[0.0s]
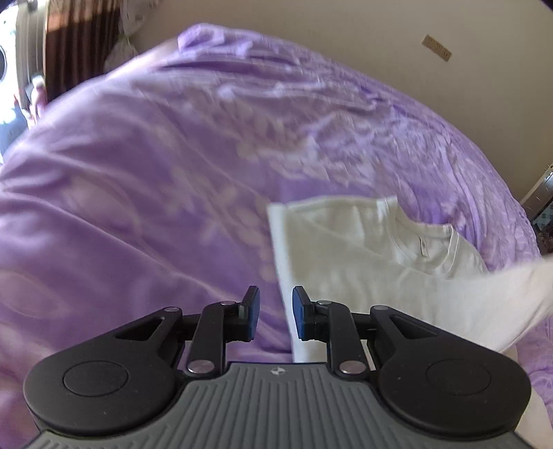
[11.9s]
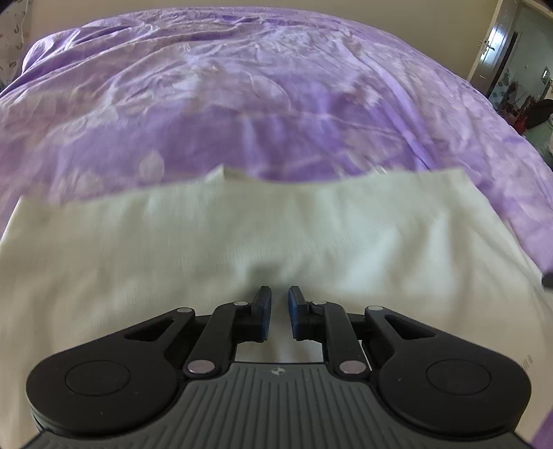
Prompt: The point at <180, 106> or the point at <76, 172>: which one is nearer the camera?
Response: the point at <76, 172>

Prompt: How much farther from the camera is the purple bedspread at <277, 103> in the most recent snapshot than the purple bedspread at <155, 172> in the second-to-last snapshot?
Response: 4.8cm

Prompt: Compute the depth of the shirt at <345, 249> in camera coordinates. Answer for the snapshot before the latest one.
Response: 28.5cm

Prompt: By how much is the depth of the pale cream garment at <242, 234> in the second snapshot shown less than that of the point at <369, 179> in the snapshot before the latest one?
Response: 21.0cm

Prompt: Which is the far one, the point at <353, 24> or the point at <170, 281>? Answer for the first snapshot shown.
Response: the point at <353, 24>

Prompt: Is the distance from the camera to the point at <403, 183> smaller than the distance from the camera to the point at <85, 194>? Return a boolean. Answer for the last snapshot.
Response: false

